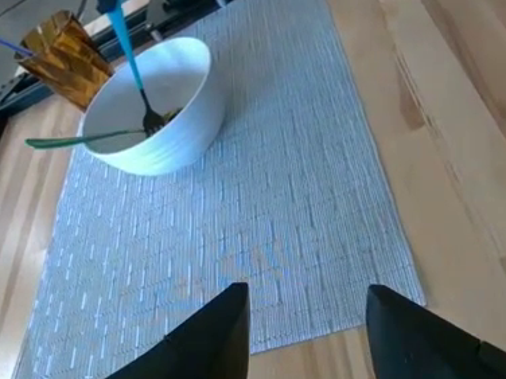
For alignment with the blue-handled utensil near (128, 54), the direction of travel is left.
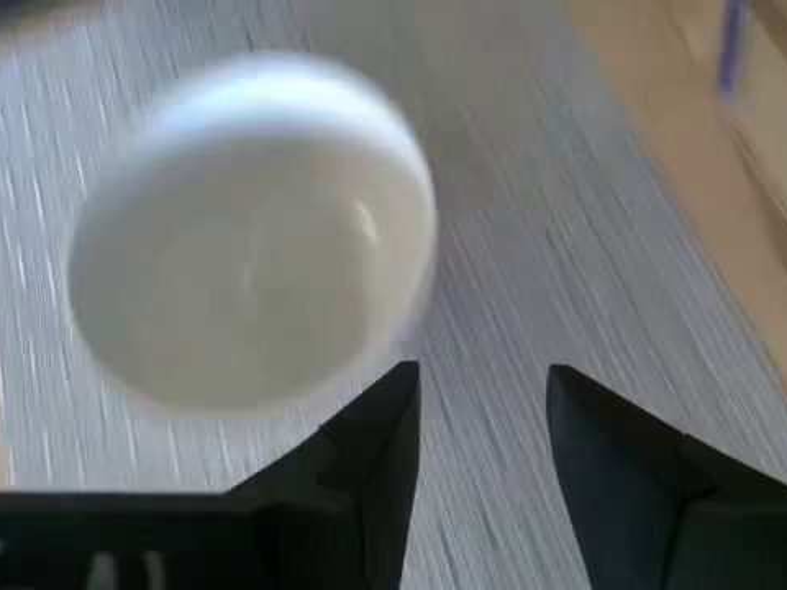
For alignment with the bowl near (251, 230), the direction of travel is left.
